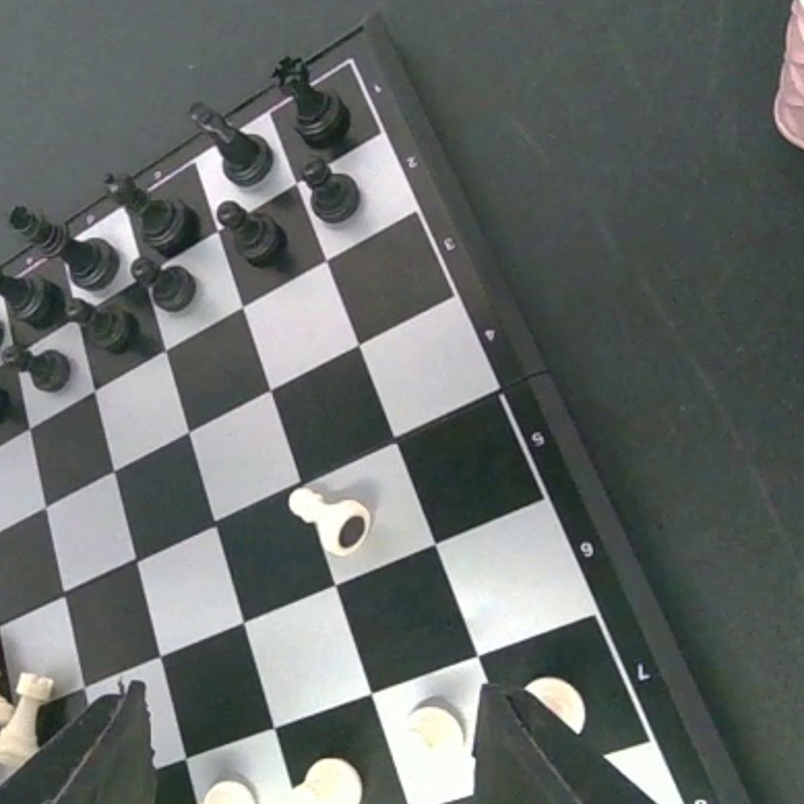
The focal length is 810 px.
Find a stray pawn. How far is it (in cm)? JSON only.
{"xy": [333, 517], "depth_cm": 22.5}
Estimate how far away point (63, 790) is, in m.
0.067
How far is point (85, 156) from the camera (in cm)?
33.6
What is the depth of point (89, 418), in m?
0.285
